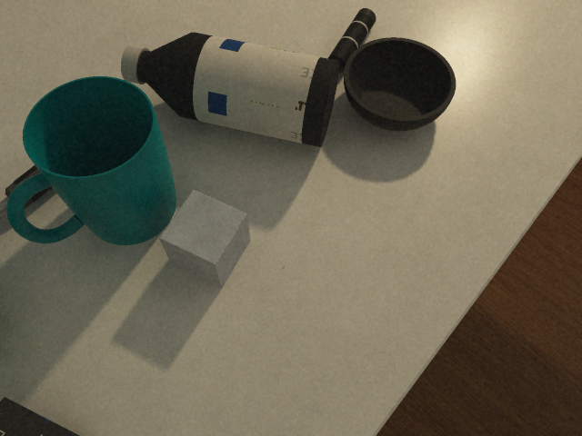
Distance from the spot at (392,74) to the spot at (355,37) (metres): 0.05 m
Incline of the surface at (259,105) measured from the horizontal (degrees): 60°
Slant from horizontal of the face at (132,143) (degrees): 86°
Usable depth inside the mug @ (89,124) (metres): 0.10 m
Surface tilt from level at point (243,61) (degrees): 8°
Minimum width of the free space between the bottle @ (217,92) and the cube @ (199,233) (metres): 0.07 m
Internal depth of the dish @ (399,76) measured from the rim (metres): 0.03 m
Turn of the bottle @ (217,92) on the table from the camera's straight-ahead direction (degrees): 77°
